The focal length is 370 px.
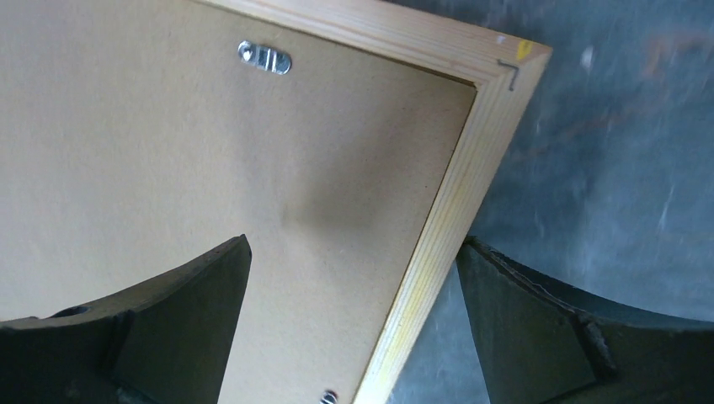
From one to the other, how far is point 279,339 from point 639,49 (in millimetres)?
199

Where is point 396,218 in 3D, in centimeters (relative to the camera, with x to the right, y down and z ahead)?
(1.8, 0.6, 15.3)

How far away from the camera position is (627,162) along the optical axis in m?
0.122

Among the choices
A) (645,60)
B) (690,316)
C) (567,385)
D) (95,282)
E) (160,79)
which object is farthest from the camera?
(95,282)

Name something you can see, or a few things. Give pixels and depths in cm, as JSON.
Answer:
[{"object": "board", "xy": [210, 151], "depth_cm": 17.4}]

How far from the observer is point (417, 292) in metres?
0.162

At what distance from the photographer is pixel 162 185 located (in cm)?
19.2

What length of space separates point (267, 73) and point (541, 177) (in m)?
0.115

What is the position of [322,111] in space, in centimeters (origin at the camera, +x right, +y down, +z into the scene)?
(-1.3, -3.7, 14.8)

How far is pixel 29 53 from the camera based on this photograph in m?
0.191

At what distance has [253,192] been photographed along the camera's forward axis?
0.568 ft

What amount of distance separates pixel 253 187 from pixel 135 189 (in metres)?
0.077

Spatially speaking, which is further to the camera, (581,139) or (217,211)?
(217,211)

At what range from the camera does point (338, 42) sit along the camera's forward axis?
136mm

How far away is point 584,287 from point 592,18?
0.318 ft

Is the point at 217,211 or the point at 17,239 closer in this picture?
the point at 217,211

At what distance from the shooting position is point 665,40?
0.108 meters

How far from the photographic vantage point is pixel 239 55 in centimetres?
15.2
